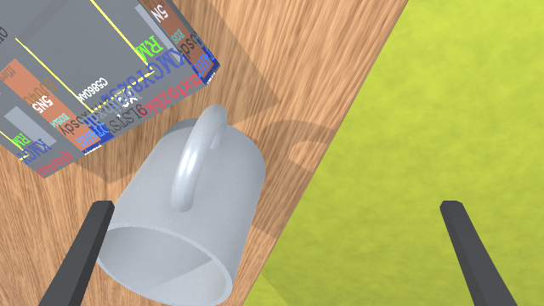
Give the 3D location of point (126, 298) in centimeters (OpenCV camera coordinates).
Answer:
(-16.3, 16.3, 39.7)

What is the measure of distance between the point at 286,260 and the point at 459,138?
856 millimetres

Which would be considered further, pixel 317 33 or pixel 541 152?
pixel 541 152

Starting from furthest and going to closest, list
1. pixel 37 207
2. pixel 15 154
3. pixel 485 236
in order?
1. pixel 485 236
2. pixel 37 207
3. pixel 15 154

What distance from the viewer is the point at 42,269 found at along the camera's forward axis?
1.278 ft

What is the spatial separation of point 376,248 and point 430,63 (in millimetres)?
757

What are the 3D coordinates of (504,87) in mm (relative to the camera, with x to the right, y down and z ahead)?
(566, -160, 865)

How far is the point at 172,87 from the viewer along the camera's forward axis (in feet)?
0.58

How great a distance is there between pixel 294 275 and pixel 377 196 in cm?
61.8

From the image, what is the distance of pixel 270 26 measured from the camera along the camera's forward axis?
169 millimetres

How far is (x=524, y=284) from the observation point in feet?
4.33

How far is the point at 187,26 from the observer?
17.3cm

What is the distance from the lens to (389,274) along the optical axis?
4.708 ft

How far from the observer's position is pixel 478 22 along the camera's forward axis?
0.79 meters

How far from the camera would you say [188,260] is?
0.709 ft

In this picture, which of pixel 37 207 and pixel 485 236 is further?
pixel 485 236

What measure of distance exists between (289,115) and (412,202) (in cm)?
108.1

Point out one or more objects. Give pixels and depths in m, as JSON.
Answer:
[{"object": "mug", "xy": [195, 222], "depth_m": 0.159}]
